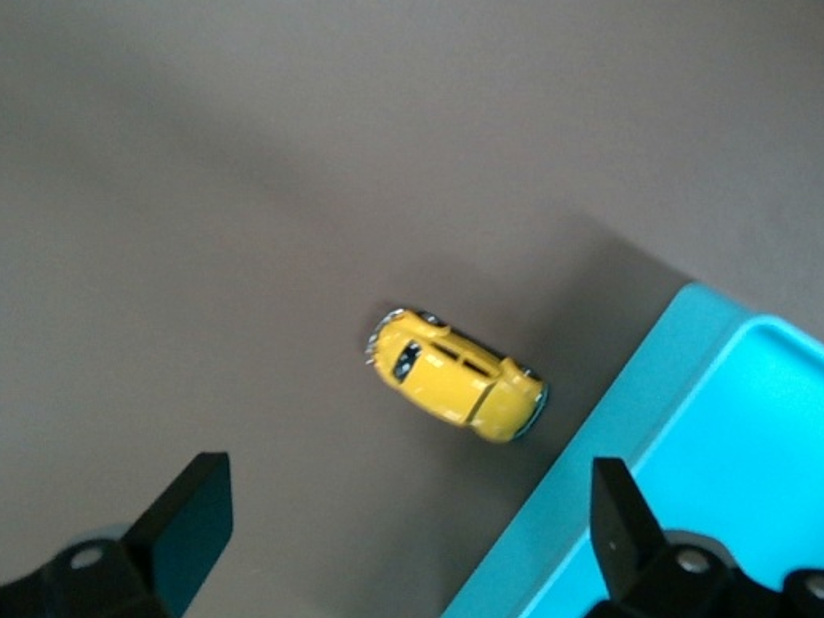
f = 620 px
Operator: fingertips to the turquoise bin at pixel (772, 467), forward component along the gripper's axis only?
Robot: 222 mm
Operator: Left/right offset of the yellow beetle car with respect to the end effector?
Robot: 13 mm right
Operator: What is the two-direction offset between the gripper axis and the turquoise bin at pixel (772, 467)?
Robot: 219 mm right and 111 mm down
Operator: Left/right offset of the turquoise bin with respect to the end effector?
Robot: 219 mm right
